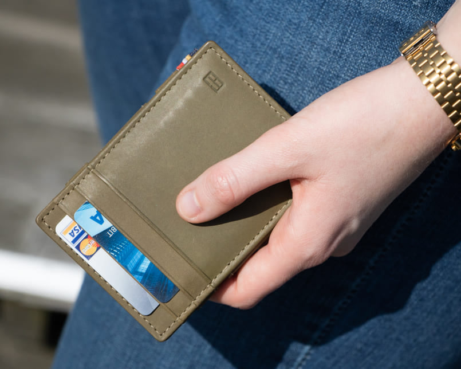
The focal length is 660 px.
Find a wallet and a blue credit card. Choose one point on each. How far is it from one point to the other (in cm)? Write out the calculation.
Wallet: pixel (153, 188), depth ≈ 26.1 cm
Blue credit card: pixel (125, 252), depth ≈ 26.2 cm
Difference across the image ≈ 2.8 cm
Depth difference = 26.2 - 26.1 = 0.1 cm
Straight-line distance = sqrt(difference across the image^2 + depth difference^2) = sqrt(2.8^2 + 0.1^2) = 2.8 cm
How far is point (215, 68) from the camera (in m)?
0.26
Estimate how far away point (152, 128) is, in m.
0.26
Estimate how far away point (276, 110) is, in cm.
26.1
